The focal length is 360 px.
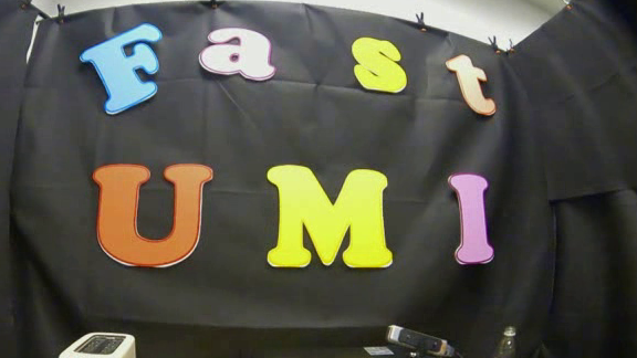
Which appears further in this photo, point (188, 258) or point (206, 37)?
point (206, 37)

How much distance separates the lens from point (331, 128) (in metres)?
1.00

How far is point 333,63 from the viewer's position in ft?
3.55

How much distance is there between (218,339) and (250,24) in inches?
41.51

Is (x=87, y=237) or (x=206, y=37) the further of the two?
(x=206, y=37)

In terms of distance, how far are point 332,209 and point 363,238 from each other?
0.378ft

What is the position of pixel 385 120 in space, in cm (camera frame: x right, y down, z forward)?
(21.1, -19.8, 105.1)

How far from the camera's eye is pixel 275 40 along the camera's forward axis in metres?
1.06

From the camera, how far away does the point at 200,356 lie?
27.28 inches

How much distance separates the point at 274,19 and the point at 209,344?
3.684 ft

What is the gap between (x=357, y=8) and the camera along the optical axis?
124.4 cm

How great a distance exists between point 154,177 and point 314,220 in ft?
1.39

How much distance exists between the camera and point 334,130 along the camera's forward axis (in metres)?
1.00

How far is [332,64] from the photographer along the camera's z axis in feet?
3.55

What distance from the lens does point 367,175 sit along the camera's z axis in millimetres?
973

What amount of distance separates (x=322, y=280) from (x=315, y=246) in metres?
0.09

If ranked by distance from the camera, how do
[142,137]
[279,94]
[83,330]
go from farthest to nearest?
1. [279,94]
2. [142,137]
3. [83,330]

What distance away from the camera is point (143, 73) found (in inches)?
35.34

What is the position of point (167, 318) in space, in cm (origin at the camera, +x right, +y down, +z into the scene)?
(-33.6, 36.8, 70.0)

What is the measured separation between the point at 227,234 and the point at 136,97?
0.50 meters

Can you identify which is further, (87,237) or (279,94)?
(279,94)

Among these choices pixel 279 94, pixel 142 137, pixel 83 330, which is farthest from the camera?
pixel 279 94

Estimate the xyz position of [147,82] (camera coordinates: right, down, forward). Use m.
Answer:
(-0.449, -0.333, 0.895)
